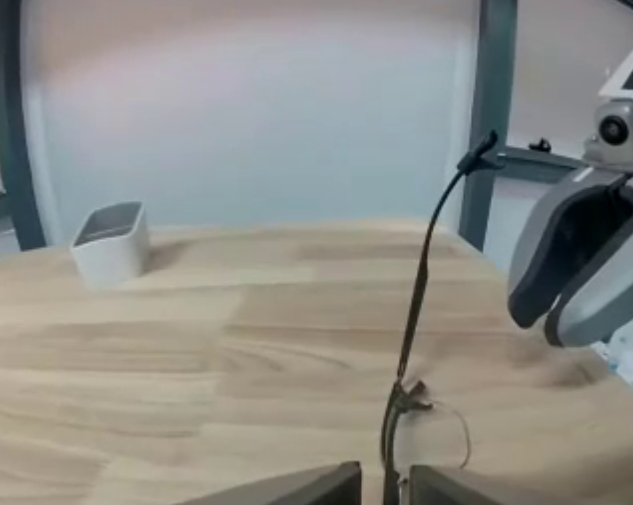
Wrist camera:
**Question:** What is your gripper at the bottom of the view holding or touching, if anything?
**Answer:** A pair of dark-framed glasses

**Question:** What's the range from the camera to the point at x=422, y=60? No need to be exact.
**Answer:** 900 mm.

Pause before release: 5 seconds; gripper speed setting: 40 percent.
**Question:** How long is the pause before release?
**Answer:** 5 seconds

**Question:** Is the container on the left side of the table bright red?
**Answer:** No, the container on the left is white.

**Question:** The point at x=476, y=442 or the point at x=510, y=194, which one's closer?
**Answer:** The point at x=476, y=442.

**Question:** What's the camera depth reading for the counter near x=122, y=396? No need to be exact.
**Answer:** 188 mm.

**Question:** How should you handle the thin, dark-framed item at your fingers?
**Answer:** Grip it gently and avoid bending it

